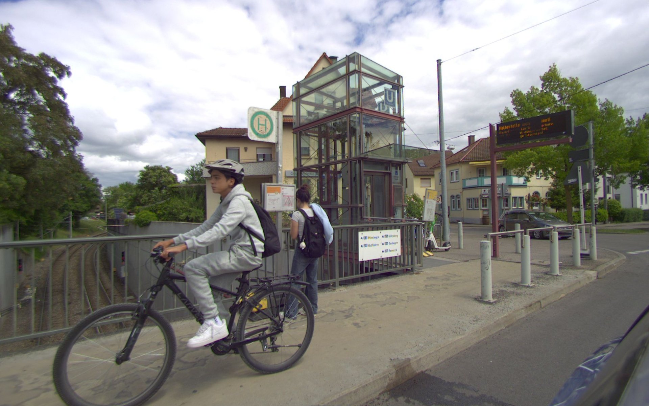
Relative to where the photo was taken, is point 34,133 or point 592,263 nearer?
point 592,263

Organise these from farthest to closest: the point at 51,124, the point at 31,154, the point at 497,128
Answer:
the point at 31,154
the point at 51,124
the point at 497,128

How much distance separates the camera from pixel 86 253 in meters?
3.42

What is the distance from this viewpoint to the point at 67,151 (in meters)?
25.5

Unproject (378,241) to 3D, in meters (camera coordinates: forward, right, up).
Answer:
(6.09, 1.05, -0.73)

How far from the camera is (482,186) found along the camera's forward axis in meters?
35.9

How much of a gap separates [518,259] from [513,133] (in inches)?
122

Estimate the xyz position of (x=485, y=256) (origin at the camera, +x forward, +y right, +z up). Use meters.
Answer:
(8.90, 4.38, -1.46)

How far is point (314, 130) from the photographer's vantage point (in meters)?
11.1

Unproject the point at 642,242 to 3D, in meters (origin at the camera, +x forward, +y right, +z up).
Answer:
(14.34, 13.75, -1.76)

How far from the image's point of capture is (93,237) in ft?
11.1

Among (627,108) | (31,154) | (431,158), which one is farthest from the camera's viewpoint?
(431,158)

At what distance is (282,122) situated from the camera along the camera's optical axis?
4.38 meters

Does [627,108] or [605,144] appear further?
[627,108]

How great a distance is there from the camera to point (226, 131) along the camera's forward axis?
2695 cm

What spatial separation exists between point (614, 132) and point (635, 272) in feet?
63.5

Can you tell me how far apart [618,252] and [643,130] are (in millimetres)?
16916

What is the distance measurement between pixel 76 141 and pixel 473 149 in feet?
131

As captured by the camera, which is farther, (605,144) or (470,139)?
(470,139)

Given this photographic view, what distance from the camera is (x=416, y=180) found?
2045 inches

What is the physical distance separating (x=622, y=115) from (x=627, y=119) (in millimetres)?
3936

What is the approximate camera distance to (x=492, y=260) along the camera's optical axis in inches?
317

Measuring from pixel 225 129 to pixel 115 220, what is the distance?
23674mm
